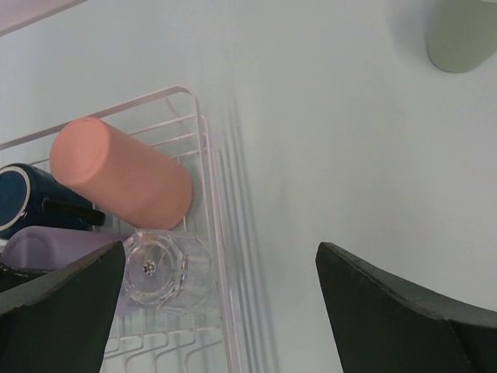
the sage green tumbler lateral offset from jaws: right: 204mm
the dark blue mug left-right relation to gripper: left
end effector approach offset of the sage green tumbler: 216mm
